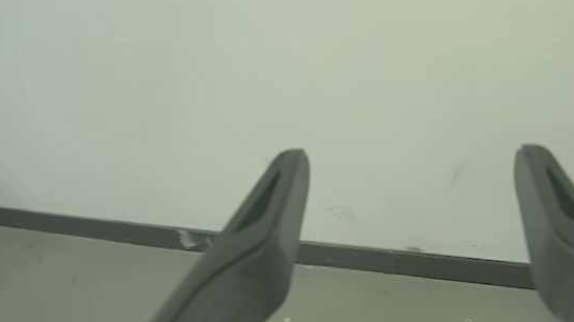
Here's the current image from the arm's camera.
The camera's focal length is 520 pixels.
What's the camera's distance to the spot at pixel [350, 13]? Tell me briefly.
I'd estimate 56 cm.

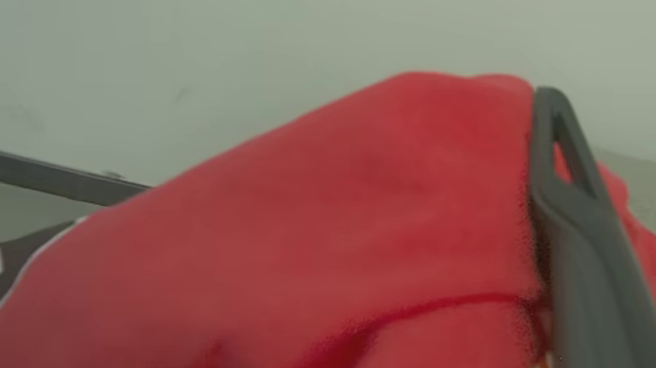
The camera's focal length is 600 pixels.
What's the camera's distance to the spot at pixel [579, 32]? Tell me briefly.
I'd estimate 55 cm.

